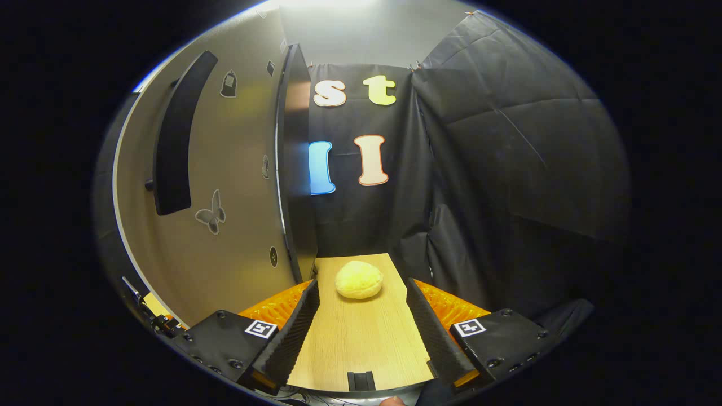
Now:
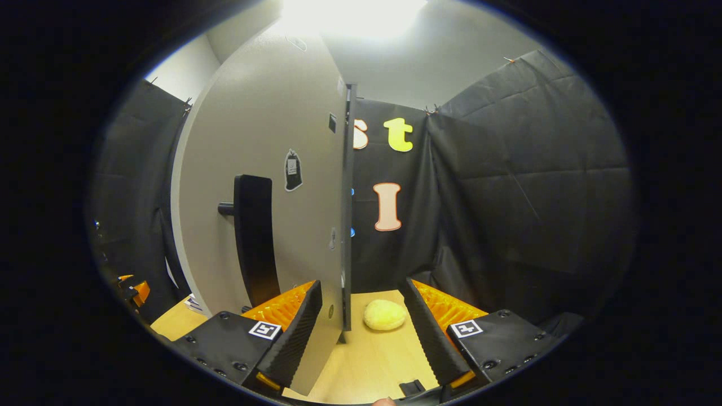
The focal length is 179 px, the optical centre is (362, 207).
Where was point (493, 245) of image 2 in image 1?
[491, 195]
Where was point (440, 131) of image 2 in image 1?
[424, 83]
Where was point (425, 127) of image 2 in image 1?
[410, 82]
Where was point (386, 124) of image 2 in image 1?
[365, 81]
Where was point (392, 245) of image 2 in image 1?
[381, 202]
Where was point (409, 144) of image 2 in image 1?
[392, 98]
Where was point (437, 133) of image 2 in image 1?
[422, 86]
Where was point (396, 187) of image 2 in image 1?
[379, 139]
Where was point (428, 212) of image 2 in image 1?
[419, 166]
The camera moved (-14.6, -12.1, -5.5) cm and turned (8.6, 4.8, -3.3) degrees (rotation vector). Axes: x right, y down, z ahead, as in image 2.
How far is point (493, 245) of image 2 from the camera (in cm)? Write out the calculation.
Same point in image 1: (491, 195)
Lens distortion: too large to triangulate
Estimated depth: about 57.0 cm
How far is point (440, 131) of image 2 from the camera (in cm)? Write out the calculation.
Same point in image 1: (424, 83)
Lens distortion: too large to triangulate
Estimated depth: about 87.7 cm
